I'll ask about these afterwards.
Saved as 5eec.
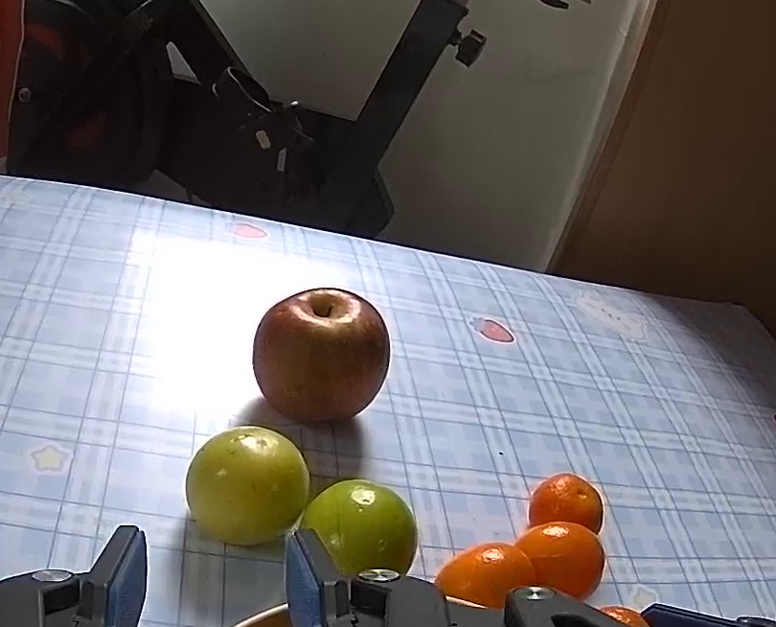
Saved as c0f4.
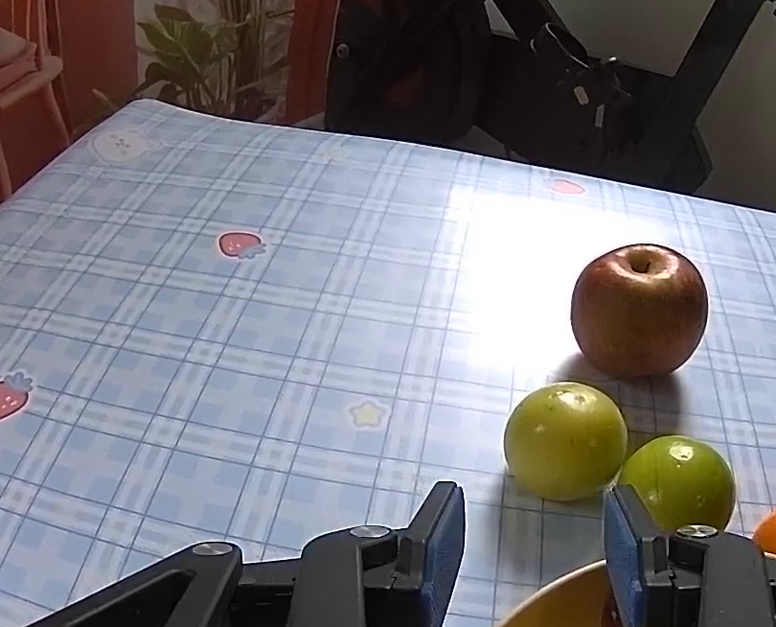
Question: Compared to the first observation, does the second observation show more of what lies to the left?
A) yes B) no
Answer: A

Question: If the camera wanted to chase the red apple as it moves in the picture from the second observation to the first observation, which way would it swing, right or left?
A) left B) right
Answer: A

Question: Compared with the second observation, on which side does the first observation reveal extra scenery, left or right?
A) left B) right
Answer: B

